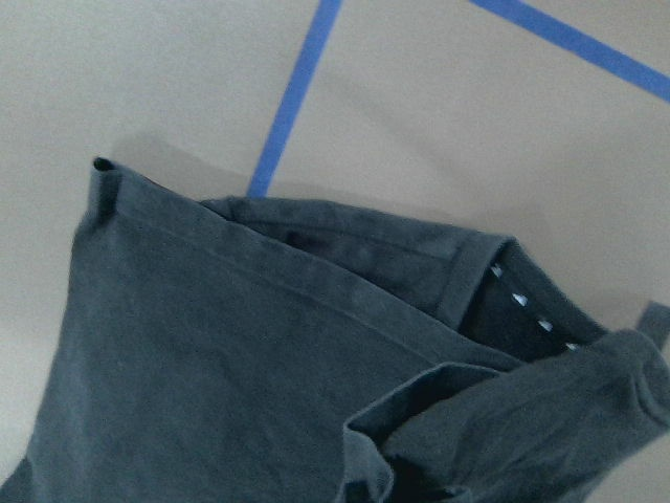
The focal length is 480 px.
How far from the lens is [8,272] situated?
0.270 metres

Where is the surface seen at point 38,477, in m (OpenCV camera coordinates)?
(-0.185, 0.141, 0.299)

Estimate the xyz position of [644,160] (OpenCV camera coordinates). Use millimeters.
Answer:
(152, -44, 239)

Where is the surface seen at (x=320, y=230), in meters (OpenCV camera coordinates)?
(-0.008, -0.010, 0.253)

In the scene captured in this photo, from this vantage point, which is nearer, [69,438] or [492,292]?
[492,292]

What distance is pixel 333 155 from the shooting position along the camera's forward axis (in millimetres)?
247

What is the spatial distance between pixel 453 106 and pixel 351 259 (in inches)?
3.61

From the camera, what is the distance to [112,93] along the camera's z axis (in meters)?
0.246

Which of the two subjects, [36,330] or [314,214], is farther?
[36,330]

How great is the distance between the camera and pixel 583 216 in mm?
248

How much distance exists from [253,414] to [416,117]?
0.589 ft

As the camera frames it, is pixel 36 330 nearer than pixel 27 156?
No

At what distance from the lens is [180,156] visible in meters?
0.252

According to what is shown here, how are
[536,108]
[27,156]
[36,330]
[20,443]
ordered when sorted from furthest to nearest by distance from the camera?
[20,443]
[36,330]
[27,156]
[536,108]

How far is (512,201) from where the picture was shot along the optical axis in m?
0.248

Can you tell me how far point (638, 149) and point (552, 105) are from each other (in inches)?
1.91

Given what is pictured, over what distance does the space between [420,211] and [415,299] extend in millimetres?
46

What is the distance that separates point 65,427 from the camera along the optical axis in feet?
0.943

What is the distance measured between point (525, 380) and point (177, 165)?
197 millimetres

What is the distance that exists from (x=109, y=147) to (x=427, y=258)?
17.5 cm

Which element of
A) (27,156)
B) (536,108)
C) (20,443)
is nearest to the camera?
(536,108)

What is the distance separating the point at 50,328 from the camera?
27.7 cm

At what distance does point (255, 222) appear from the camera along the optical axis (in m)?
0.256
